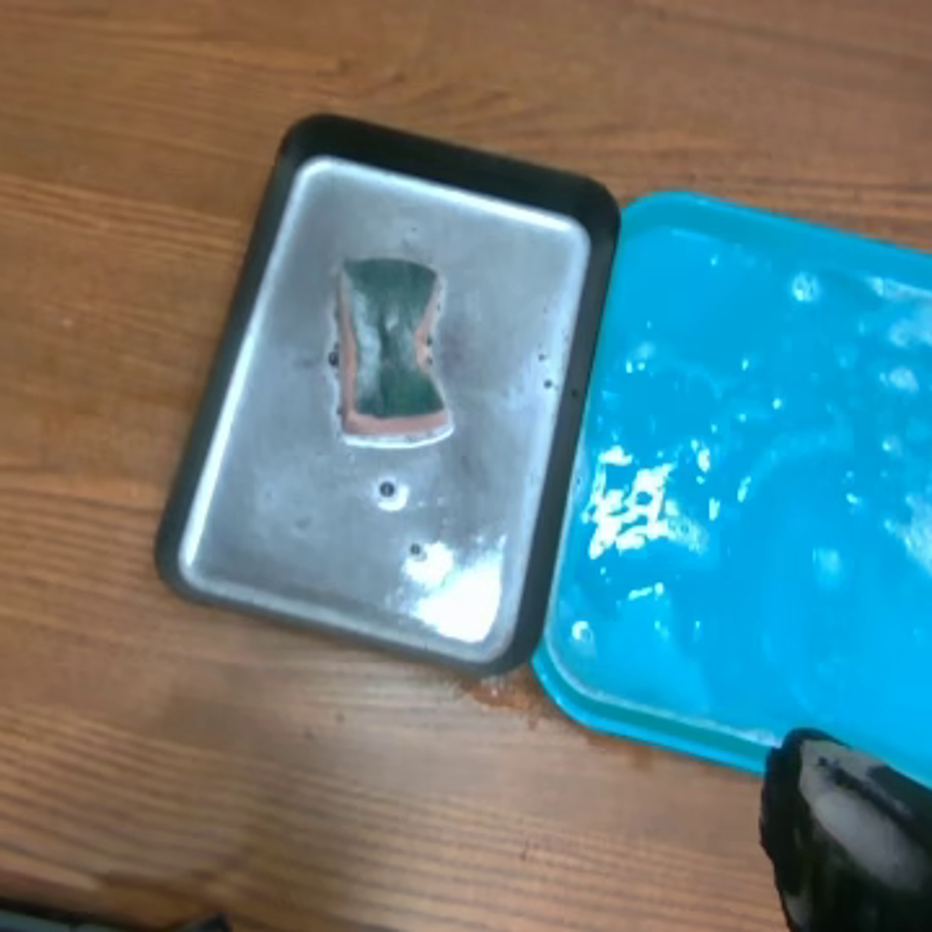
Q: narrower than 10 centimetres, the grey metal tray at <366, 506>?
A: no
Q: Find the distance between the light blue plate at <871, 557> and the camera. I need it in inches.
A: 17.4 inches
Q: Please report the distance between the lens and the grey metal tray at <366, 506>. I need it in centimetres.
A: 43.2 centimetres
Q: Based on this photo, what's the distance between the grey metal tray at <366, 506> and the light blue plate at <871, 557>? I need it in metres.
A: 0.269 metres
